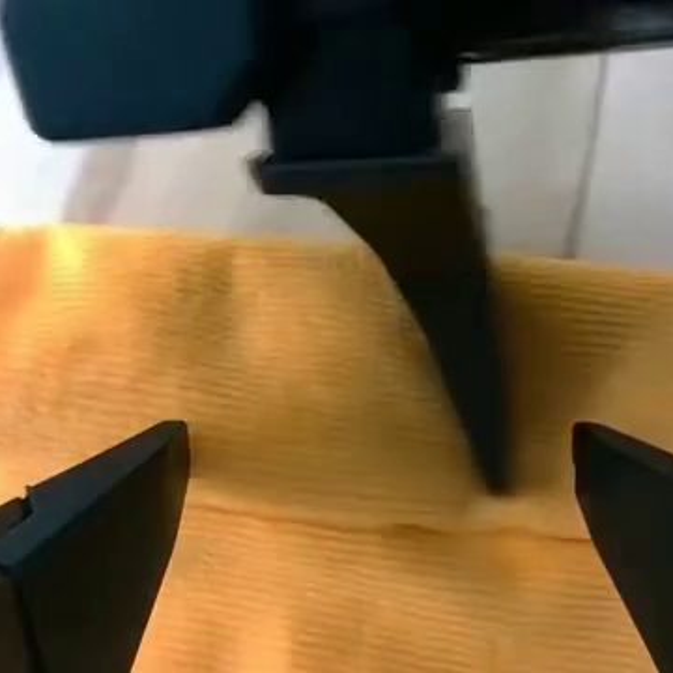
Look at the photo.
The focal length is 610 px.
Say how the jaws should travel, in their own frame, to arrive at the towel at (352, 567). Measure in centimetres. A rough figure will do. left 0, then down 3, then forward 0
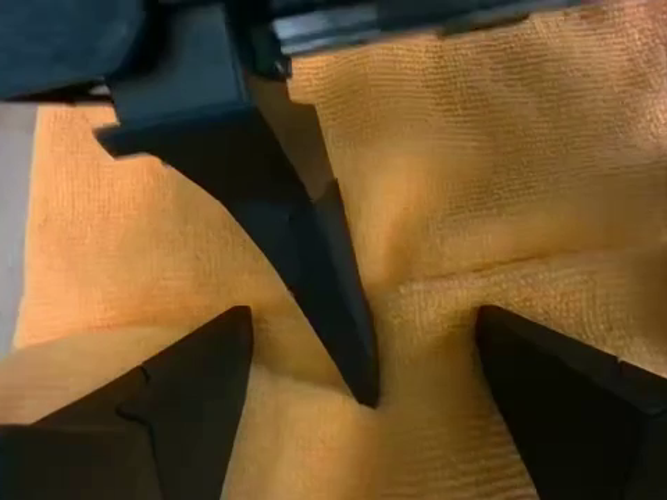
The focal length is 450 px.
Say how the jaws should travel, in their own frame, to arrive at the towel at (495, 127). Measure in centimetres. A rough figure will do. right 3, then up 5, then forward 2
